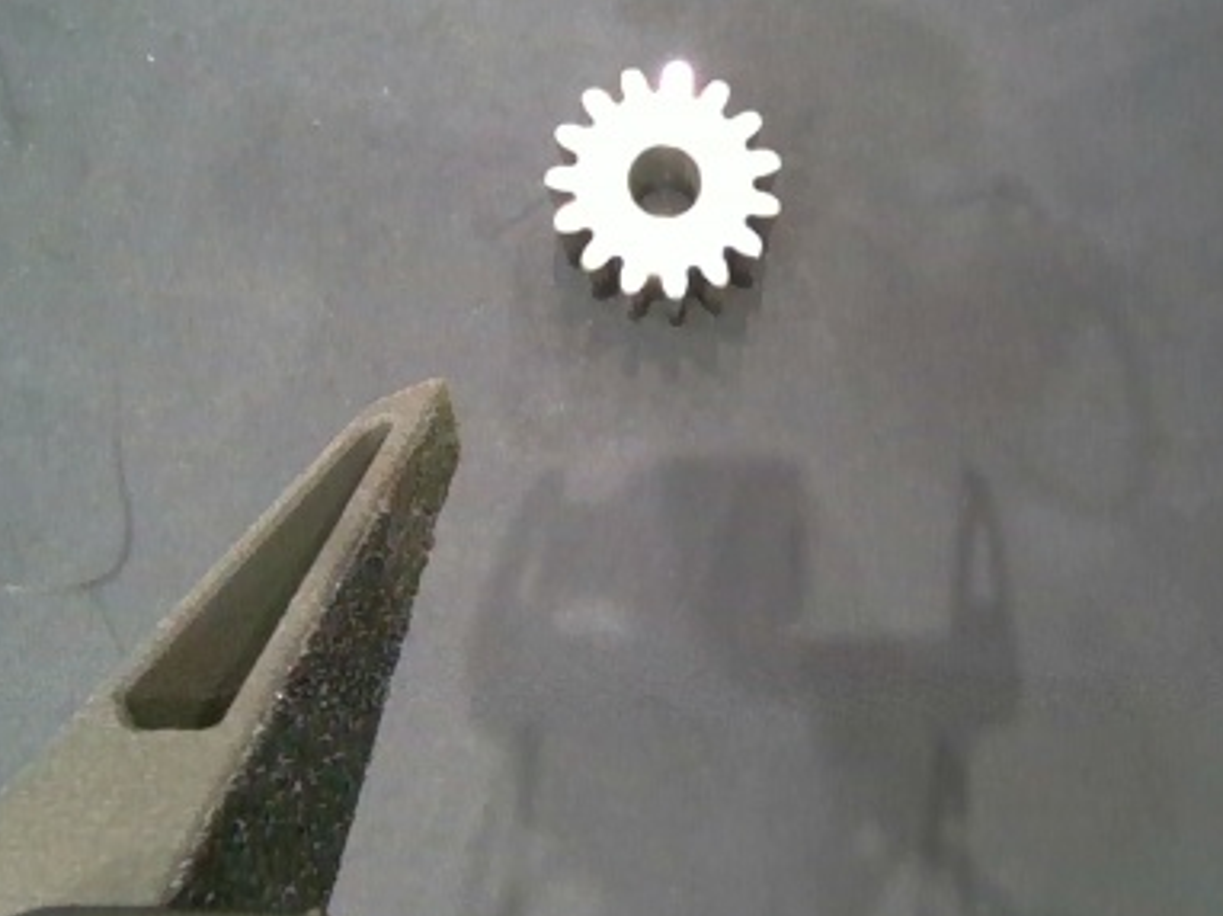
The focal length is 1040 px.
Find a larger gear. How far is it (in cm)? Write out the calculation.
Location: (635, 155)
Opposite edges: (621, 99), (717, 291)
Apparent size = √((717 - 621)² + (291 - 99)²) = 215 px
True size ≈ 4.6 cm
Depth = focal length · true size / apparent size = 1040 · 4.6 / 215 = 22.3 cm
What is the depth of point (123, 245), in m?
0.240
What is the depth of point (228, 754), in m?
0.074
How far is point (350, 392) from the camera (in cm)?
24.4
